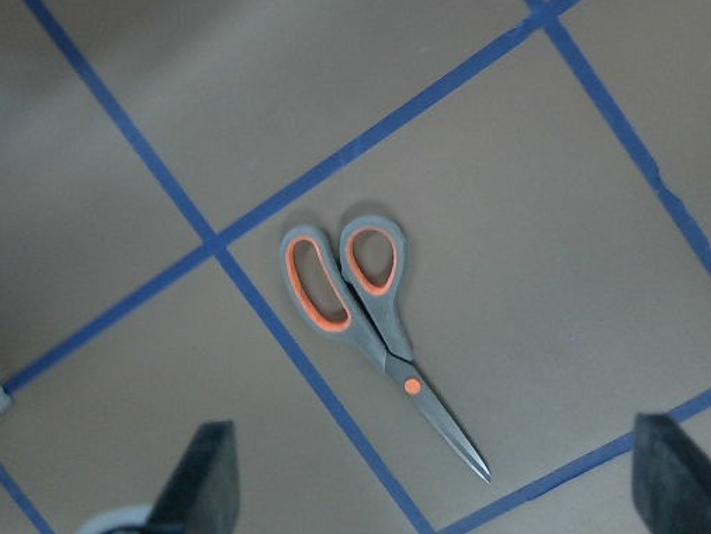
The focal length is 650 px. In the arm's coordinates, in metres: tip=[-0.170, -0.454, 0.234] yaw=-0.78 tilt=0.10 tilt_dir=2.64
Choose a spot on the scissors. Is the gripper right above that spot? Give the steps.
Scissors: at (371, 326)
Going straight down, the gripper lands at: (444, 243)
Offset right in the image ≈ -0.045 m
Offset up in the image ≈ -0.050 m
Image right, in the arm's axes = (cos(yaw), sin(yaw)) = (cos(-0.78), sin(-0.78)) = (0.711, -0.703)
Image up, in the arm's axes = (-sin(yaw), cos(yaw)) = (0.703, 0.711)
Move = offset right · image right + offset up · image up = -0.045 · (0.711, -0.703) + (-0.050) · (0.703, 0.711) = (-0.067, -0.004) m
New position = tip + move = (-0.170, -0.454) + (-0.067, -0.004) = (-0.237, -0.458) m
Distance to move = √((-0.067)² + (-0.004)²) = 0.067 m
Lined up (within 0.02 m)? 0.067 ≥ 0.02, so no
